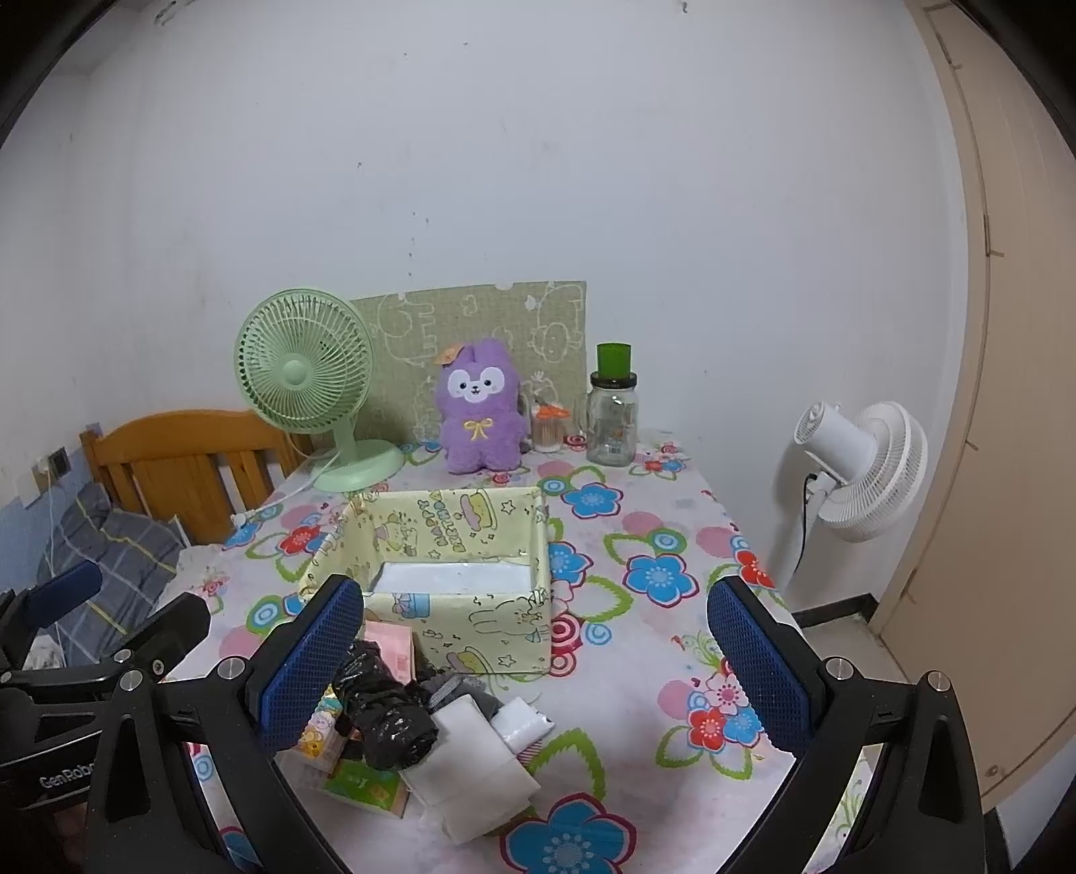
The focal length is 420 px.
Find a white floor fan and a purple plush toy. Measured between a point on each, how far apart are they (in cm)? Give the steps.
White floor fan: at (855, 477), depth ≈ 59.4 cm
Purple plush toy: at (479, 407), depth ≈ 62.5 cm
Gap across the image ≈ 68.0 cm
Depth gap = 62.5 - 59.4 = 3.1 cm
Straight-line distance = √(gap across the image² + depth gap²) = √(68.0² + 3.1²) = 68.1 cm
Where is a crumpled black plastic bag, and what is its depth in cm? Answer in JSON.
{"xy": [390, 705], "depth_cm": 20.5}
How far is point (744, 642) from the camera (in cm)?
8.2
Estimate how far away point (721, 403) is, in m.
0.743
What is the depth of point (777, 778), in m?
0.192
